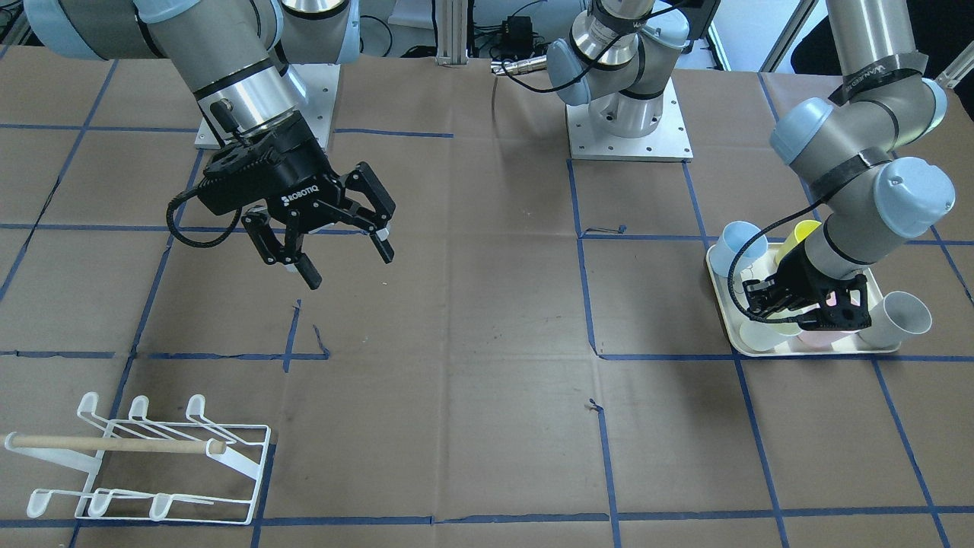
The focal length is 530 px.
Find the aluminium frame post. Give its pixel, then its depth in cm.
(452, 14), 108.8 cm
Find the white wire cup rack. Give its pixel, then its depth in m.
(192, 469), 0.747 m
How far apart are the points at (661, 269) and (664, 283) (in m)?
0.027
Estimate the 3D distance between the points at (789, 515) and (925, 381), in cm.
34.9
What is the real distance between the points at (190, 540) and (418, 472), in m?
0.311
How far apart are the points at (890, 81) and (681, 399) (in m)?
0.504
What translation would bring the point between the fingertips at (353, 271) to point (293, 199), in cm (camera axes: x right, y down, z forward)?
-4.7, -7.1, -4.9
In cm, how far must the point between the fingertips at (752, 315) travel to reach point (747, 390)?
12.3
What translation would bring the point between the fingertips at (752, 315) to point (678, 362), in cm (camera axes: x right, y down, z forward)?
-10.8, 7.9, 2.8
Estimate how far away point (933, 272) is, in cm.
98.4
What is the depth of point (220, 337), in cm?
85.6
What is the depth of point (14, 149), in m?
1.026
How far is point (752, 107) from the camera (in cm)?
117.3
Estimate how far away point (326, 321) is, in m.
0.874
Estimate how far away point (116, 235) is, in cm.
94.0
